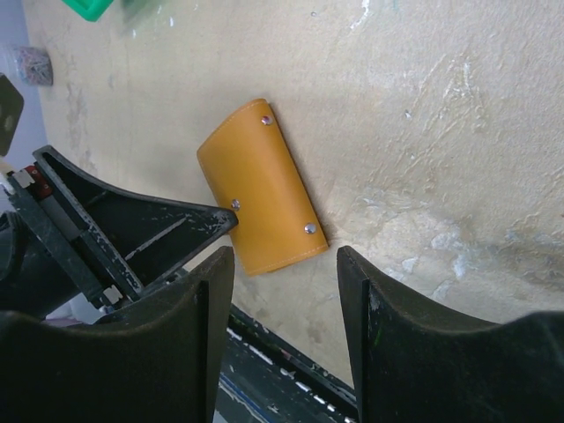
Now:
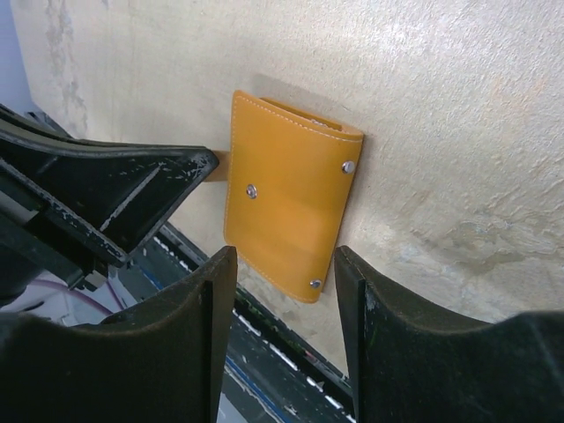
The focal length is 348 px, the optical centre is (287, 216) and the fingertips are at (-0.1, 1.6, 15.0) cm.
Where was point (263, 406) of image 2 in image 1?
[250, 411]
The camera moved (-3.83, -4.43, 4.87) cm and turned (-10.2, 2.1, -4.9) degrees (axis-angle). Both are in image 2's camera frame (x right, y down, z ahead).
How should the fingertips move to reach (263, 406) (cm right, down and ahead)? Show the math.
In image 1: (250, 411)
Lens distortion: small
With the camera's turn undone = (250, 411) rotated by (10.2, -2.1, 4.9) degrees = (228, 333)
Disparity in y = 333 − 406 = -73 px
Pixels from centre = 333 − 216 = 117 px
Depth = (focal length × move down − pixels from centre × move ahead) ÷ disparity = (348 × (-4.43) − 117 × 4.87) ÷ (-73) = (-1541.64 − 569.79) ÷ (-73) = -2111.43 ÷ (-73) = 28.9 cm
Right of the camera ≈ -2.0 cm
Down from the camera ≈ 16.0 cm
From the fingertips = (right, down, depth) − fingertips = (-2.0, 16.0, 28.9) − (-0.1, 1.6, 15.0) = (-1.9, 14.4, 13.9) cm
Between the fingers? no
